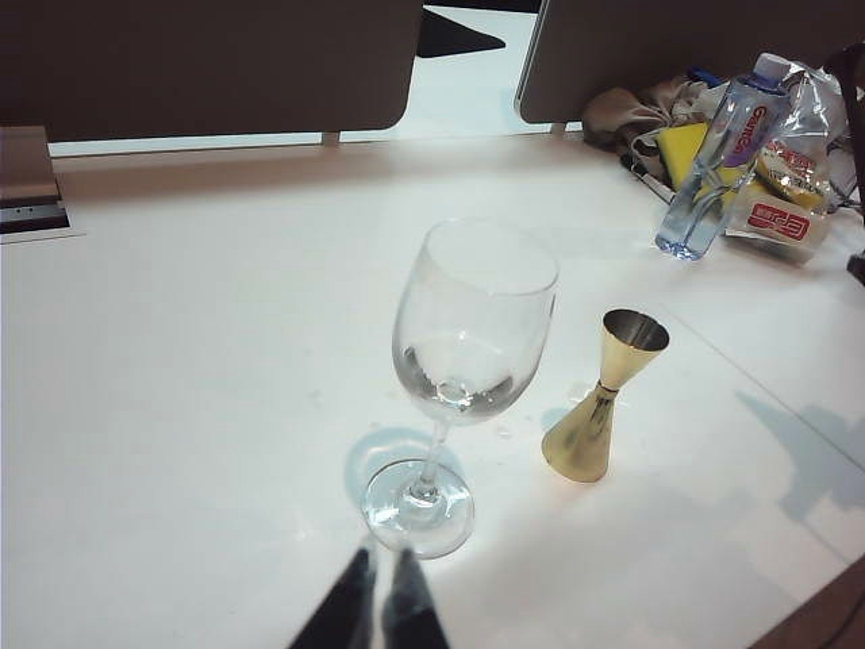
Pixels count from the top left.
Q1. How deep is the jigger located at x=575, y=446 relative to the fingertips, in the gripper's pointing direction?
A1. approximately 28.5 cm

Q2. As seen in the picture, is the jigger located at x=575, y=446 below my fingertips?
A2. no

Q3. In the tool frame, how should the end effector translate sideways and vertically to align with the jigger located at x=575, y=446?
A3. right by 10.2 cm / down by 21.4 cm

